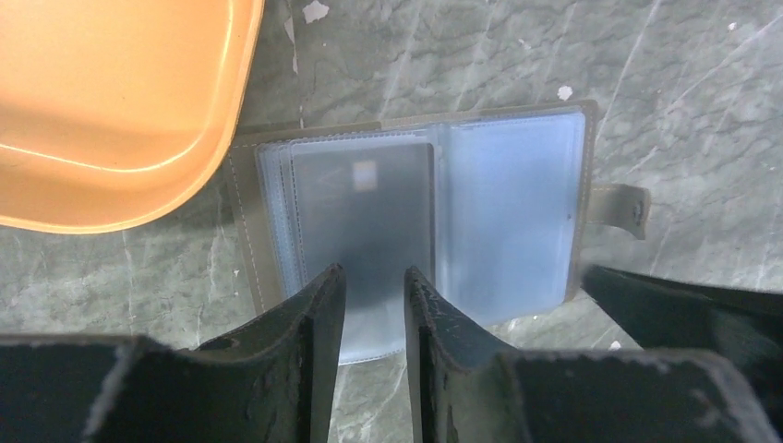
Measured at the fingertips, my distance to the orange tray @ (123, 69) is 0.11 metres.
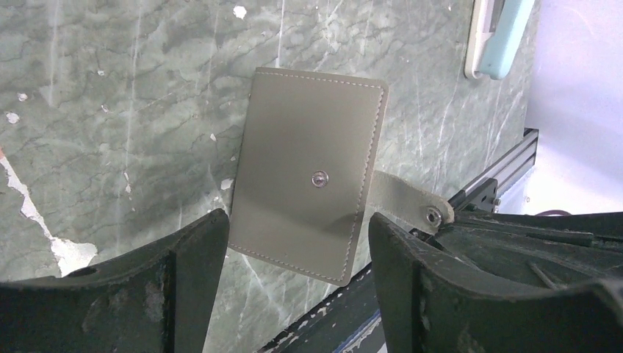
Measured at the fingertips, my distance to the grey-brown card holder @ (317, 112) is 0.05 metres.
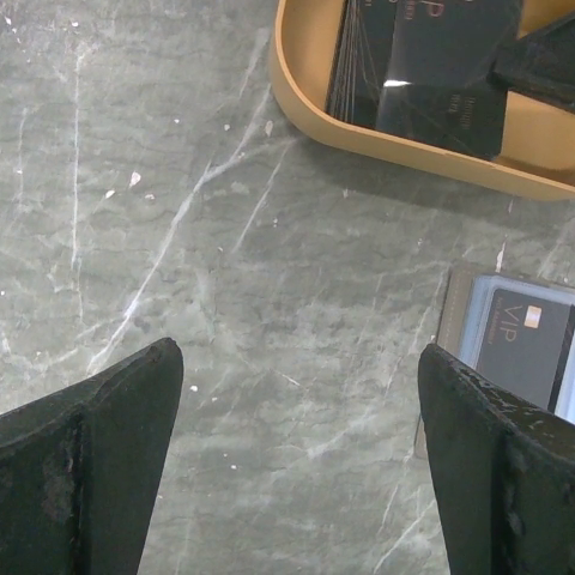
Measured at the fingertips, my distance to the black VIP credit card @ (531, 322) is 0.17 metres.
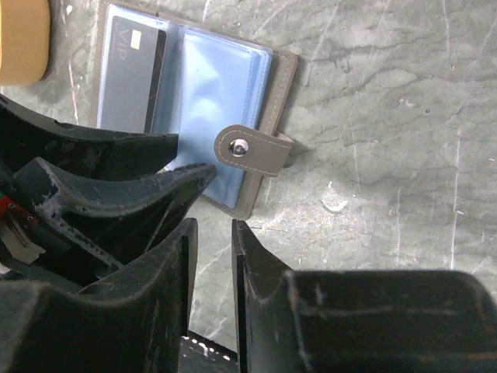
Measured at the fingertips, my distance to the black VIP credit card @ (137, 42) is 0.15 metres.
